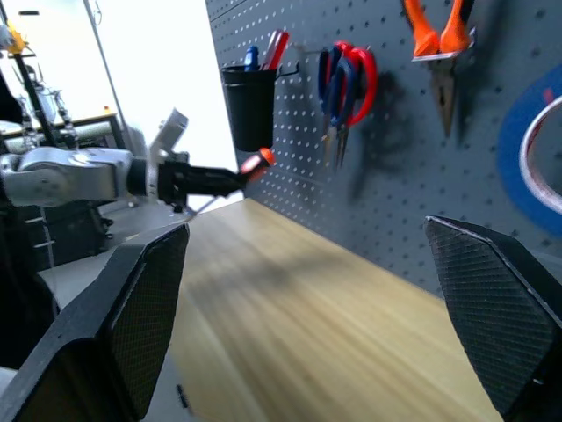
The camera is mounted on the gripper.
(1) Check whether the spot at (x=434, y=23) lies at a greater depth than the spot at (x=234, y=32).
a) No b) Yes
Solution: a
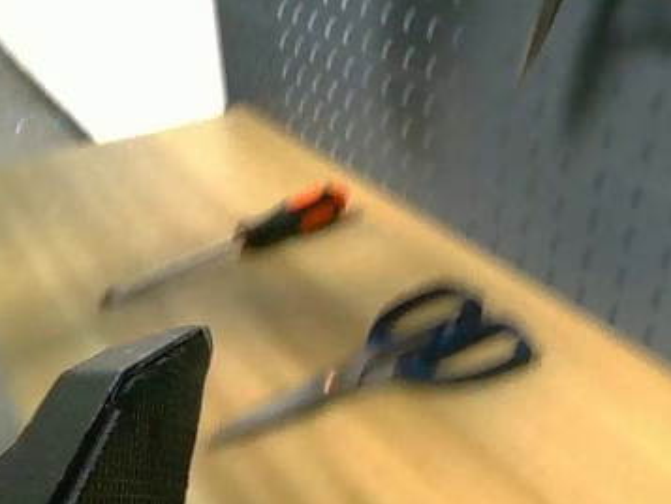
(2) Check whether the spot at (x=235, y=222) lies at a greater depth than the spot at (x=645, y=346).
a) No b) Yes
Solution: b
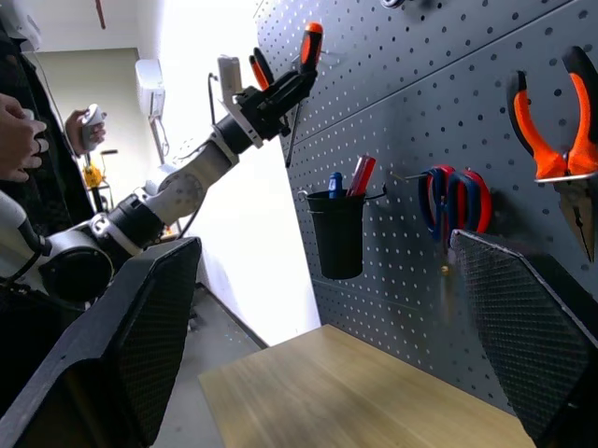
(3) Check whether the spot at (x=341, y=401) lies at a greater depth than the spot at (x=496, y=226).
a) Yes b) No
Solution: a
